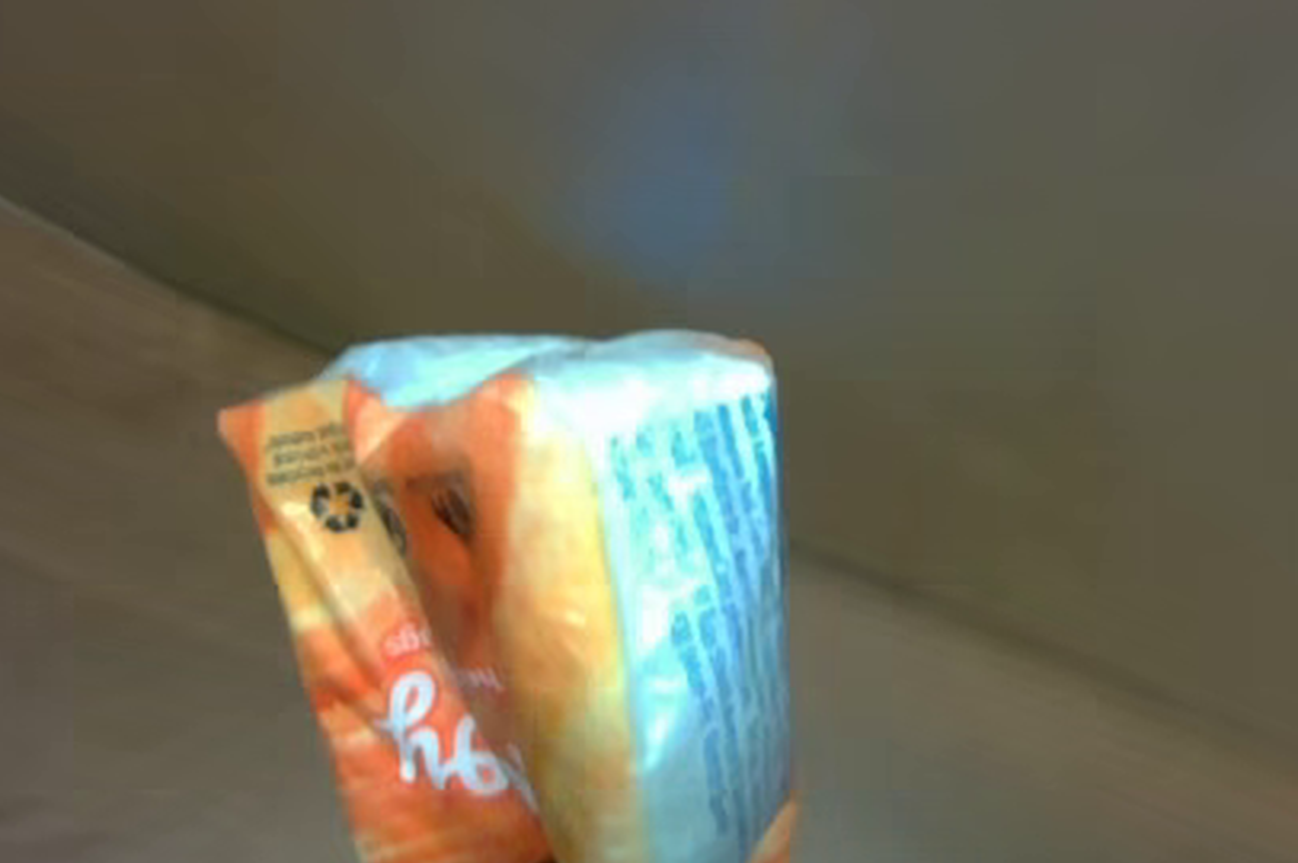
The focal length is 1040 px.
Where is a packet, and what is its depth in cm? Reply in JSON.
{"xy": [513, 487], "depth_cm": 6.8}
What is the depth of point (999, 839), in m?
0.454
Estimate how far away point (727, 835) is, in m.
0.082
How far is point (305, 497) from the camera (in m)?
0.092
